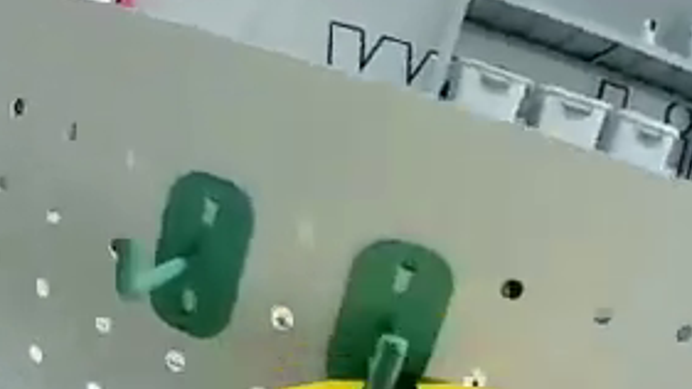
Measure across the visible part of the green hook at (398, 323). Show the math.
True size ≈ 2.4 cm
Edges: (343, 305), (436, 337)
Size in the image = sqrt((436 - 343)^2 + (337 - 305)^2) = 98 px
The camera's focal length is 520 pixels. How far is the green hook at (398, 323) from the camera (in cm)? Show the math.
Depth = focal length * true size / size in the image = 520 * 2.4 / 98 = 12.7 cm
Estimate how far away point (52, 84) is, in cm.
13.3
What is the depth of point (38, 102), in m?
0.133
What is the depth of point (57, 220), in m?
0.132
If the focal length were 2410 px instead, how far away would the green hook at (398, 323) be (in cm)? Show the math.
Depth = focal length * true size / size in the image = 2410 * 2.4 / 98 = 59.0 cm
